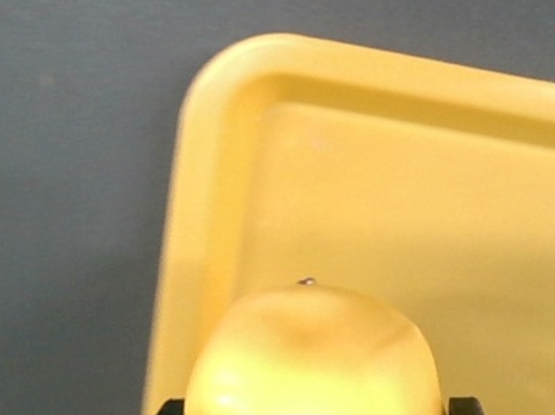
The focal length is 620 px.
Input: depth of point (252, 72)
Roughly is fine.
Output: Approx. 24 cm
Input: Need depth of point (81, 223) from the camera. Roughly is fine.
Output: Approx. 28 cm
Input: What is the distance between the camera and point (427, 183)? Roughly is fine.
Output: Approx. 26 cm
Input: Estimate the real-world distance between point (368, 311) and point (252, 72). Roughly is fine.
Output: Approx. 12 cm
